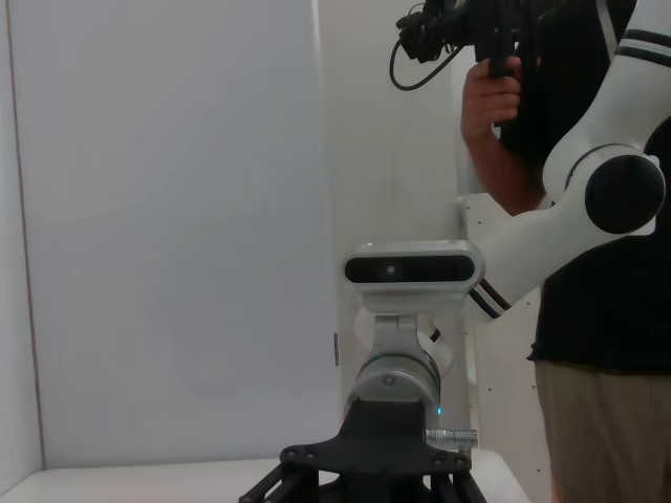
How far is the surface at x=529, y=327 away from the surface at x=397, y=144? 52.7 cm
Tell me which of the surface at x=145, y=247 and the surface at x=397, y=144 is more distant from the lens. the surface at x=397, y=144
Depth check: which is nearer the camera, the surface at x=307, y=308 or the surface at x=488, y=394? the surface at x=307, y=308
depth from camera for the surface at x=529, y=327 149.3 cm
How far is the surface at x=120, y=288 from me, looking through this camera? 77.3 cm
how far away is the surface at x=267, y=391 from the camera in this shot 77.7 cm
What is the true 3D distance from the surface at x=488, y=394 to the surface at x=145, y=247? 101.5 cm
